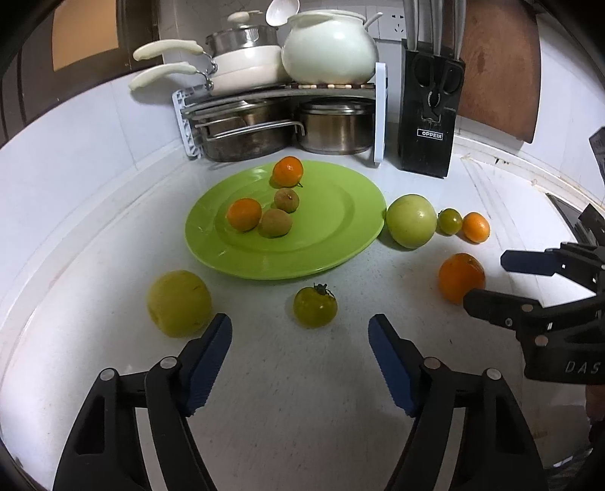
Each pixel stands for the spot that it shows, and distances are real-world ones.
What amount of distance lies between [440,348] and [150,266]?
0.282m

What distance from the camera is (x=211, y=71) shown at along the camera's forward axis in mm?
304

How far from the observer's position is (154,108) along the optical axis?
329mm

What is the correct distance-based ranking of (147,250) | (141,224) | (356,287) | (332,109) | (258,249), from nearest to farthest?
(356,287)
(258,249)
(147,250)
(141,224)
(332,109)

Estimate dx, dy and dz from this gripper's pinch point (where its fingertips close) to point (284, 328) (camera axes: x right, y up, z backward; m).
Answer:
(-0.011, -0.016, -0.030)

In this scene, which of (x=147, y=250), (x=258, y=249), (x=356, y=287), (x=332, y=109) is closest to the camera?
(x=356, y=287)

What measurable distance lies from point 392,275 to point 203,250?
6.62 inches

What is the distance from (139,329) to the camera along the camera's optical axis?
162 mm

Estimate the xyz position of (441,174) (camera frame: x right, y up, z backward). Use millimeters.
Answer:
(225, 130, -303)

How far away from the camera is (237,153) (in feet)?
1.270

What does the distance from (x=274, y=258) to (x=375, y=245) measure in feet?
0.314

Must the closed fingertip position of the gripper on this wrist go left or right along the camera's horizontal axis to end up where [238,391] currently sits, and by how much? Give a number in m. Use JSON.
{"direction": "left", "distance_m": 0.039}

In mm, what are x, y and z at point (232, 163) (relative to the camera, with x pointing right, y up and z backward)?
(-127, 175, -402)

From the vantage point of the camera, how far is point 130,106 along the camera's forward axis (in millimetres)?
277

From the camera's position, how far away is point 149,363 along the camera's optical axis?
14.0 centimetres

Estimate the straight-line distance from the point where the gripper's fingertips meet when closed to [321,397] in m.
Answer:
0.053

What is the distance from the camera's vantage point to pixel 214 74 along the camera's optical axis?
30.6 cm

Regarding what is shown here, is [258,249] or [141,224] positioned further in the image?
[141,224]

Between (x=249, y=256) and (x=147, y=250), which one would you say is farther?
(x=147, y=250)

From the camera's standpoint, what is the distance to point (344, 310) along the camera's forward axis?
0.167 m

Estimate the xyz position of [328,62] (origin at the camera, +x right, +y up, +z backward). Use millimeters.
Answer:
(39, 267, -236)

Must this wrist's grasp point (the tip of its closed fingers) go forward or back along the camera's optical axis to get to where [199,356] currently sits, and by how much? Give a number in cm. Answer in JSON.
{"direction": "back", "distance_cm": 5.5}

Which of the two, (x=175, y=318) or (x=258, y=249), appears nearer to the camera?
(x=175, y=318)

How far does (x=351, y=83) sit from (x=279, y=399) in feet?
1.265

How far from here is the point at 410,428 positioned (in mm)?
99

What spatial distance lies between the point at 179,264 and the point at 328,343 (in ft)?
0.547

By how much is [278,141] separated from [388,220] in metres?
0.304
